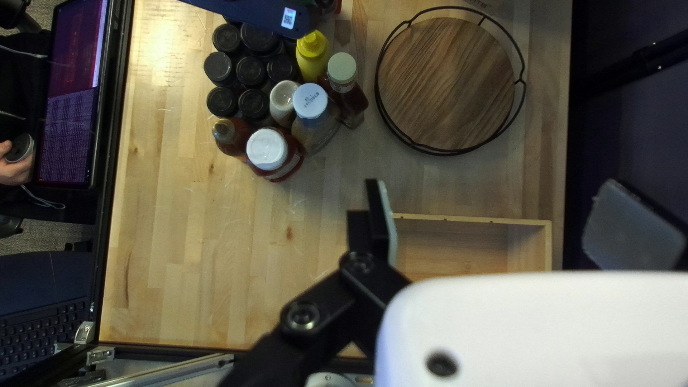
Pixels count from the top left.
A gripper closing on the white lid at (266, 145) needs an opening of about 5.5 centimeters.
